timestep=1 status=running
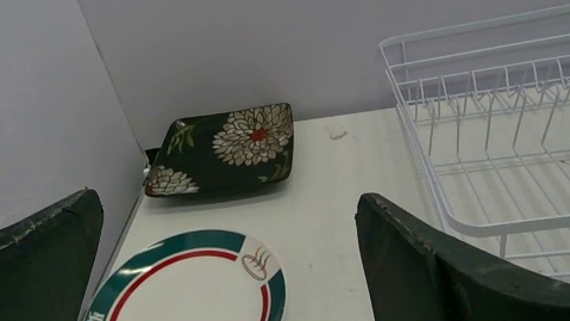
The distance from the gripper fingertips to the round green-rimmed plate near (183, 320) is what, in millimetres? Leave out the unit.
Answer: 330
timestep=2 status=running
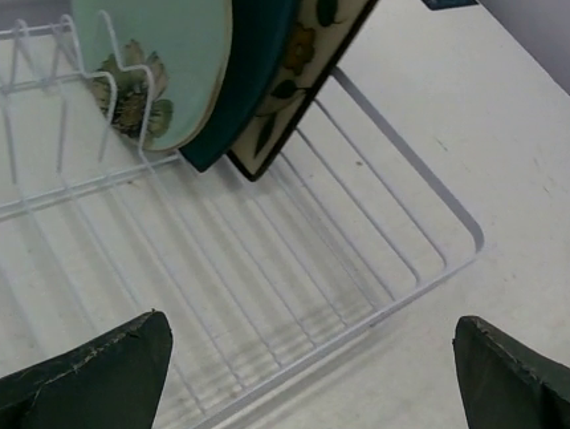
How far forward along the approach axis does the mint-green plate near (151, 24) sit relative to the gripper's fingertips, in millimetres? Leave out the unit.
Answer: 270
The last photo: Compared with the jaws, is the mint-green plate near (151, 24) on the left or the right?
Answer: left
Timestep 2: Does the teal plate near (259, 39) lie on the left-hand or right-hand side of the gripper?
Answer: left
